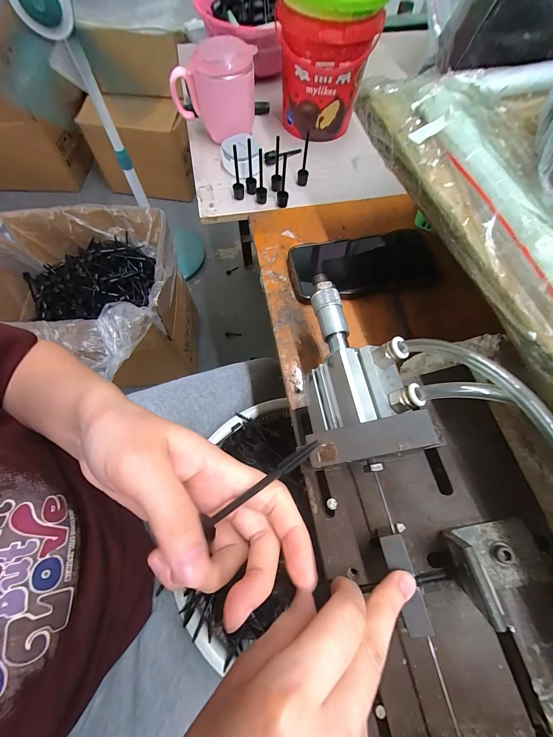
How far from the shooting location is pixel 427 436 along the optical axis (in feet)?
0.501

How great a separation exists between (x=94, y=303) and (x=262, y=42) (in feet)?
2.170

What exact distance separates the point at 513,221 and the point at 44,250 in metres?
1.095

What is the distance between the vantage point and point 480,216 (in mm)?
177

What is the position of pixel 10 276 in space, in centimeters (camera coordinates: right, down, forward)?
(-73.4, -25.5, 78.0)

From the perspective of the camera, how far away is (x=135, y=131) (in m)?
1.204

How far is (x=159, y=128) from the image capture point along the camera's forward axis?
1.149m

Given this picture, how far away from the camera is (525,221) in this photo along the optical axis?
0.161 metres

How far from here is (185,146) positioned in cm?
117.6

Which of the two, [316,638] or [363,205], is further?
[363,205]

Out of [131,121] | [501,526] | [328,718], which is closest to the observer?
[328,718]

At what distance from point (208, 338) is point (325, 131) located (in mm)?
805

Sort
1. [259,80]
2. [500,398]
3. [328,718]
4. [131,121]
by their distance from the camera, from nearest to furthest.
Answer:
[328,718] < [500,398] < [259,80] < [131,121]

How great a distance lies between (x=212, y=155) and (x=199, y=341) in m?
0.752

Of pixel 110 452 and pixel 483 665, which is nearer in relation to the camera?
pixel 110 452

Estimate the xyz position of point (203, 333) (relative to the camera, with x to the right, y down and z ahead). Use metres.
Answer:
(-0.288, -0.139, 1.113)

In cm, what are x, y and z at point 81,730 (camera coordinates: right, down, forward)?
(-17.7, 32.9, 25.6)

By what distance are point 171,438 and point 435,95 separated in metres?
0.309

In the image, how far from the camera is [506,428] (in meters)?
0.214

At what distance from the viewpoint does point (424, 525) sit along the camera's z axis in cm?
19.7

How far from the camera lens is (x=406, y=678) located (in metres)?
0.174

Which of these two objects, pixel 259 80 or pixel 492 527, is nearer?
pixel 492 527

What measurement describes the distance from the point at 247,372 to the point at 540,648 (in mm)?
418
